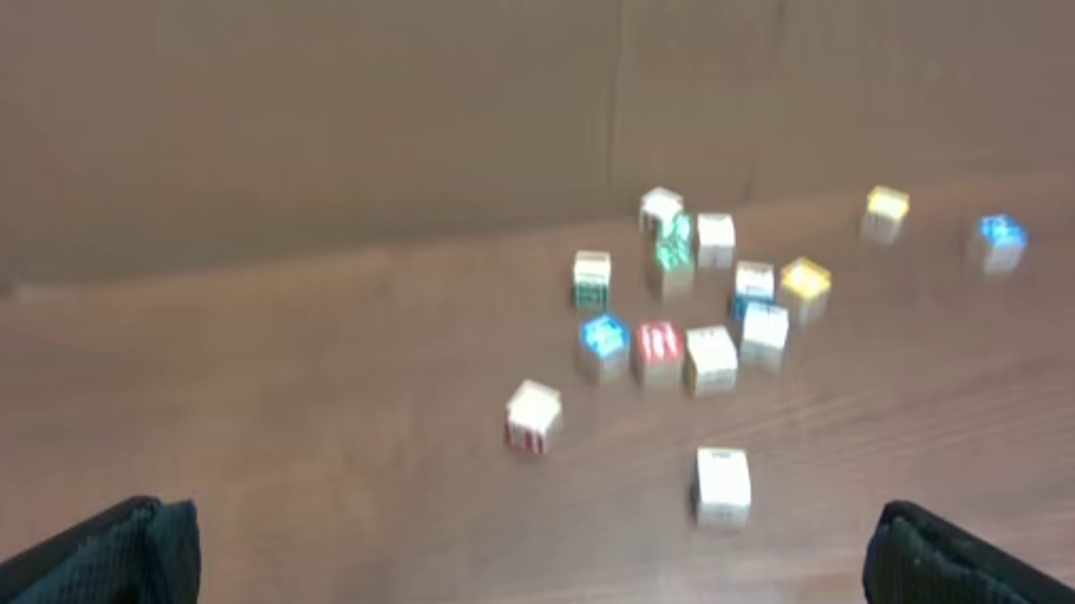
Prompt: If I drag the whitish cube near x=721, y=463 straight away from the wooden cube near x=533, y=407, which way does it move in the image, right or left?
Response: right

Prompt: Turn the picture a full 360 degrees. Is the whitish cube near x=721, y=463 now to the left or right of the wooden cube near x=533, y=407?
Response: right

